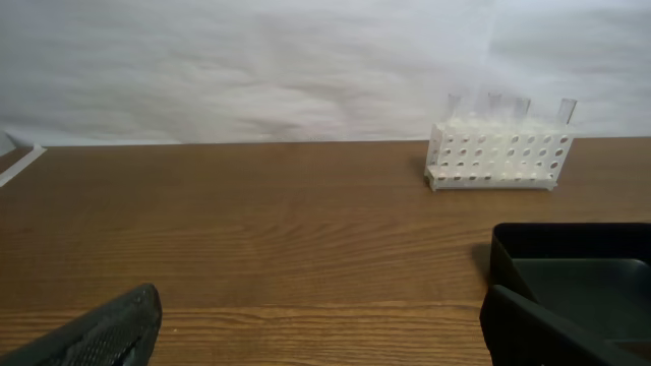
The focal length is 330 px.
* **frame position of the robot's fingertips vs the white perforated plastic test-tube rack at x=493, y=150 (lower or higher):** Lower
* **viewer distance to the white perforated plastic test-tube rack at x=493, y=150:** 0.455 m
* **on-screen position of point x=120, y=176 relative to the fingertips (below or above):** Above
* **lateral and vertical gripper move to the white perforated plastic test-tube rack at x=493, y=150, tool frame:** Right by 0.232 m / down by 0.086 m
